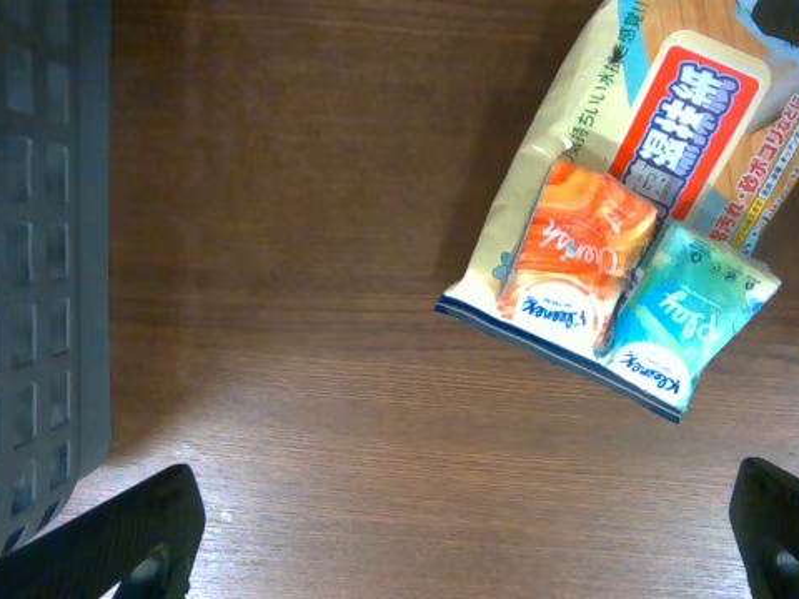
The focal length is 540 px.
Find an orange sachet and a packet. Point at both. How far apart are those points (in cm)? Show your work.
Orange sachet: at (590, 232), depth ≈ 24.1 cm
Packet: at (704, 84), depth ≈ 24.1 cm
Difference across the image ≈ 8.5 cm
Depth difference = 24.1 − 24.1 = 0.0 cm
Distance = √(difference across the image² + depth difference²) = √(8.5² + 0.0²) = 8.5 cm
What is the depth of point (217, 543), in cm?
32.4
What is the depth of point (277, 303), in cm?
30.5
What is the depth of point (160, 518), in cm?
8.3
